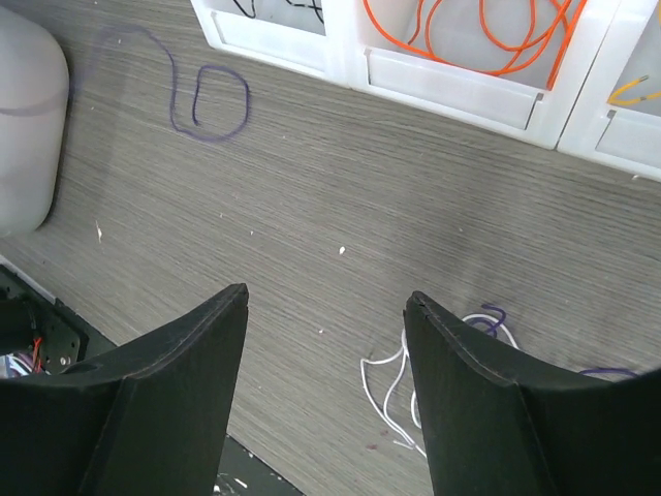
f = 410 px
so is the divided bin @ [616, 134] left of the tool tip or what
No
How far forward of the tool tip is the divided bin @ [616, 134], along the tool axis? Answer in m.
Approx. 0.067 m
